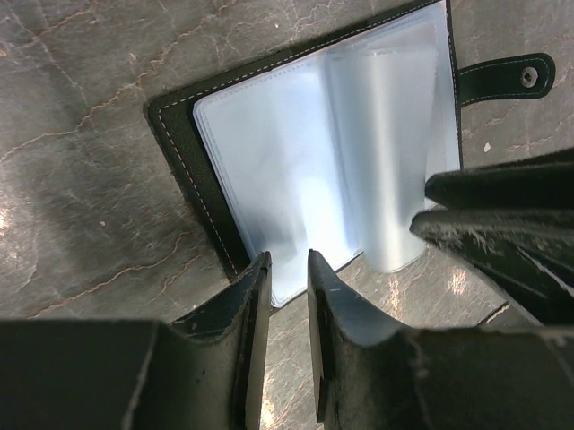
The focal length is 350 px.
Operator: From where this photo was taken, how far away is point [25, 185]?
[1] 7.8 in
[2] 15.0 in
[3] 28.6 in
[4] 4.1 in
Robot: [4] 4.1 in
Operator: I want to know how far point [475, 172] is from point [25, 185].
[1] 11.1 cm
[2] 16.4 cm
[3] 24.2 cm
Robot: [2] 16.4 cm
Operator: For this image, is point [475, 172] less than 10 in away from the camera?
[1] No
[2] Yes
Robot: [2] Yes
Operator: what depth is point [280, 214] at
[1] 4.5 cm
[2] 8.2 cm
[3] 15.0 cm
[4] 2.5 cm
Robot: [3] 15.0 cm
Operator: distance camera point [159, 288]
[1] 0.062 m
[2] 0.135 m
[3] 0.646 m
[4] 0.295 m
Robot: [2] 0.135 m
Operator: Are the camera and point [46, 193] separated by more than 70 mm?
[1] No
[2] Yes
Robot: [2] Yes
